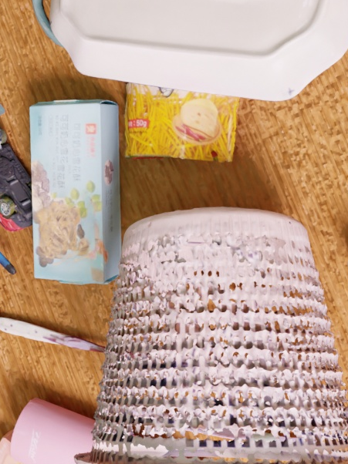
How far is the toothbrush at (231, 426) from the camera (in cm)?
66.6
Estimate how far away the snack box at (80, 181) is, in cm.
68.6
